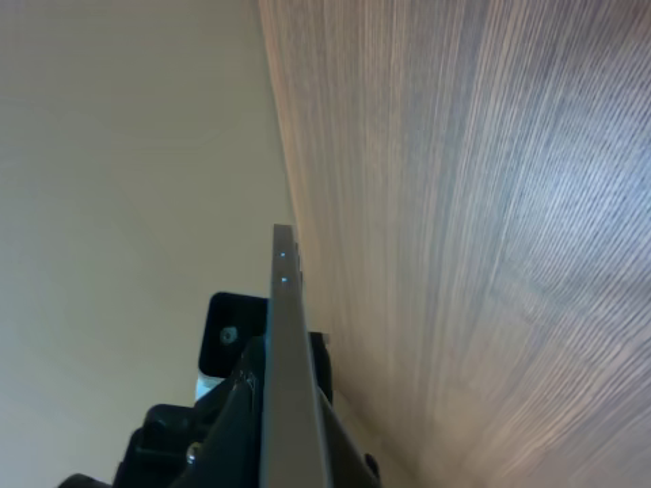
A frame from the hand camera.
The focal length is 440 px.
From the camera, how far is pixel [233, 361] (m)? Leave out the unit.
0.191
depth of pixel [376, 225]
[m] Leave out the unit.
0.450
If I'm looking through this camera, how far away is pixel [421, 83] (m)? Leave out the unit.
0.299
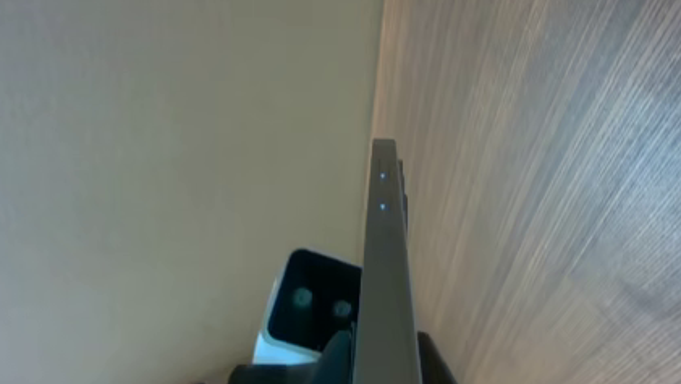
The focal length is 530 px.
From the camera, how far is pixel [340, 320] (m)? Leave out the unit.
0.232
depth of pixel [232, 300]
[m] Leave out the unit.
0.749
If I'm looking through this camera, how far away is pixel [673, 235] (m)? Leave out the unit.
0.277
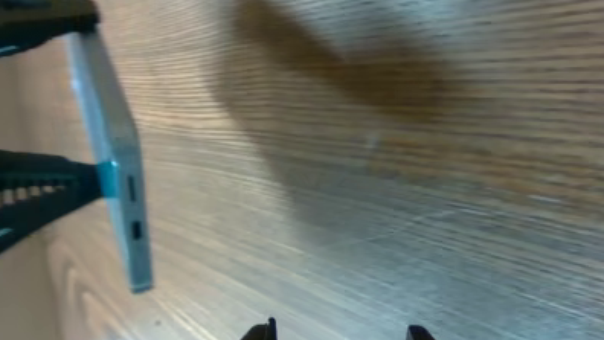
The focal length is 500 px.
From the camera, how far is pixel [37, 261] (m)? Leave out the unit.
0.800
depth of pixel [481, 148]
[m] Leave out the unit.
0.146
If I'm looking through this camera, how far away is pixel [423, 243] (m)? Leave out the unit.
0.171
